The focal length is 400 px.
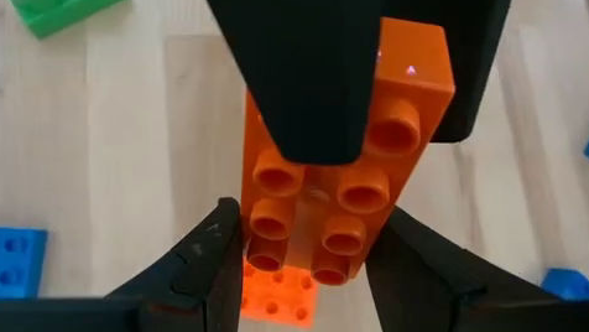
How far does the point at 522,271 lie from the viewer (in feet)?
0.895

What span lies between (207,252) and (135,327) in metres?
0.037

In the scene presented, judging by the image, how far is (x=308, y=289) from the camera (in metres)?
0.217

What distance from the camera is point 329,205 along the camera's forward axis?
81 mm

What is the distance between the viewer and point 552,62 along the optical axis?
0.311 metres

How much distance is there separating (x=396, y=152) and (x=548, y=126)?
28.8cm

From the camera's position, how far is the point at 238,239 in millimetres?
85

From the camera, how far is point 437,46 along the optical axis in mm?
65

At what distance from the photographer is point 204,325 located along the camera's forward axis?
61 mm

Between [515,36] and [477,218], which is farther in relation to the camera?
[515,36]

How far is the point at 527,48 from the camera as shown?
308 mm

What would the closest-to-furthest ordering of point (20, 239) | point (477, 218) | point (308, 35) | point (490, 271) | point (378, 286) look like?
point (308, 35)
point (490, 271)
point (378, 286)
point (20, 239)
point (477, 218)

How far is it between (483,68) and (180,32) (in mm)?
213

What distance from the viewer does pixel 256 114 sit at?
2.65 inches

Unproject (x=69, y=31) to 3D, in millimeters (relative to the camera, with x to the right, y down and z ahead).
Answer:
(-138, -82, 232)

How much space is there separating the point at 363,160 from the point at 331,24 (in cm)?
3.0

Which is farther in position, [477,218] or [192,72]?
[477,218]

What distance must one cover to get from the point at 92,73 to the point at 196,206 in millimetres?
102

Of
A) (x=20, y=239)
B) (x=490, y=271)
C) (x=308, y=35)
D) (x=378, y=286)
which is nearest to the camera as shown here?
(x=308, y=35)

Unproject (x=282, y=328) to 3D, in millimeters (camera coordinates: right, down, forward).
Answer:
(-7, 93, 231)

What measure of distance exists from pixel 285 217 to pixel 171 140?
17.2 cm

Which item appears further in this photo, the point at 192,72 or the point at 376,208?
the point at 192,72

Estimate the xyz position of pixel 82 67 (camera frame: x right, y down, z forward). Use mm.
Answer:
(-128, -59, 231)
